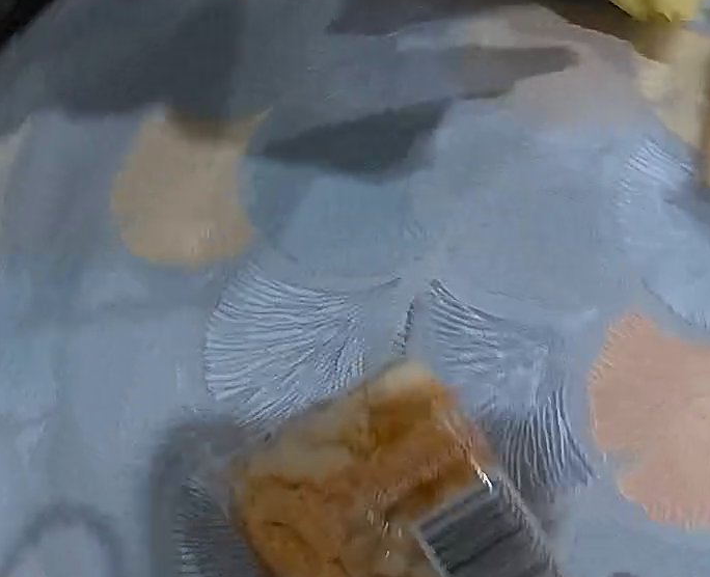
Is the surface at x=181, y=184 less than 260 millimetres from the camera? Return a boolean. true
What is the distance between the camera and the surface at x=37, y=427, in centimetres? 15.2 centimetres
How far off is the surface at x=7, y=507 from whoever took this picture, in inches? 5.8 inches
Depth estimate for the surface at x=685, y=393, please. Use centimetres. 12.2 centimetres
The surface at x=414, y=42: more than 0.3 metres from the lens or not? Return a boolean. false
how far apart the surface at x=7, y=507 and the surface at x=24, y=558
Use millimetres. 15 millimetres
